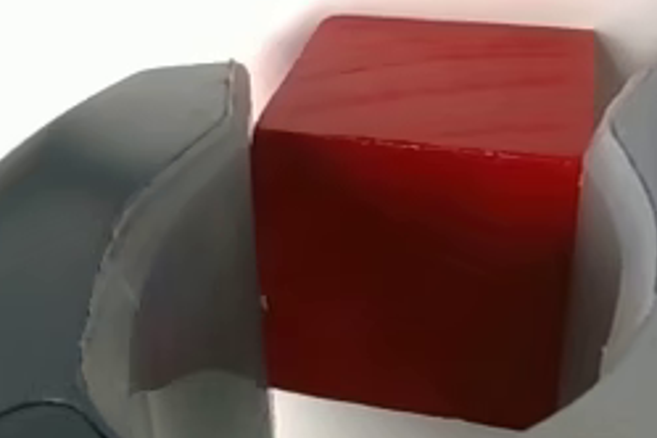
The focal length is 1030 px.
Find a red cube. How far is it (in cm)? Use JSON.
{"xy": [431, 212], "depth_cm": 11.8}
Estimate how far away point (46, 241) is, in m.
0.090
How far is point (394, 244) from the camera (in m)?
0.122
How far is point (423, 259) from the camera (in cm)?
12.2
